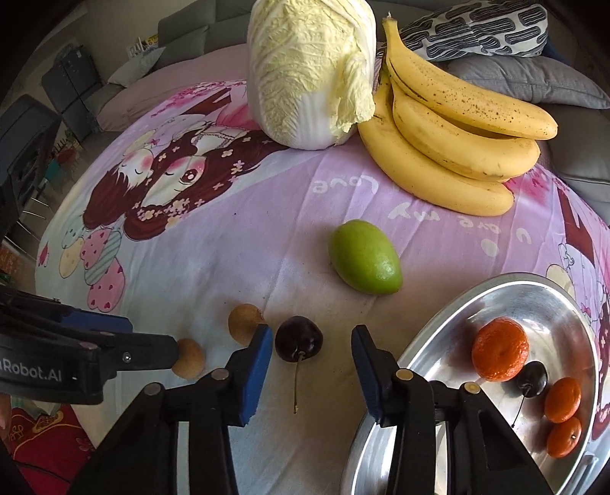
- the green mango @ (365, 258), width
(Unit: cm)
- Close to 3.7 centimeters.
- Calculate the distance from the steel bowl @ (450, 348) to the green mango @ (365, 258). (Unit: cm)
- Around 8.0 centimeters.
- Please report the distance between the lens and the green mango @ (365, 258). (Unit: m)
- Around 0.132 meters.
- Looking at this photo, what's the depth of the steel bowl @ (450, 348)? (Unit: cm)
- Roughly 12.2 centimeters from the viewpoint.
